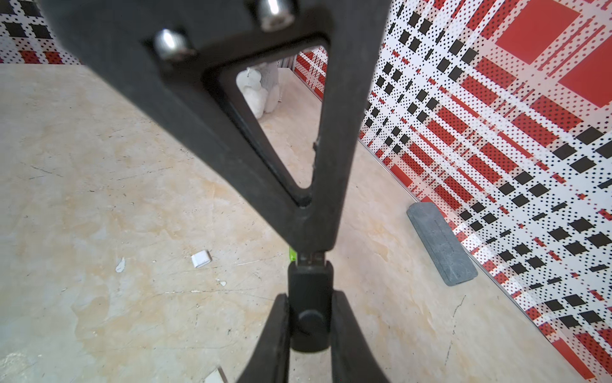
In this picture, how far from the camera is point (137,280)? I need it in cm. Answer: 25.3
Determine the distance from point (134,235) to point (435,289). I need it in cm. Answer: 49.1
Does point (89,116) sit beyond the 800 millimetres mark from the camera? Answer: no
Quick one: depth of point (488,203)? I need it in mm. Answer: 475
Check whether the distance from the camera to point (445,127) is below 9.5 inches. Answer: no
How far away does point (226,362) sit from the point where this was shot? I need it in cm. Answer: 23.8
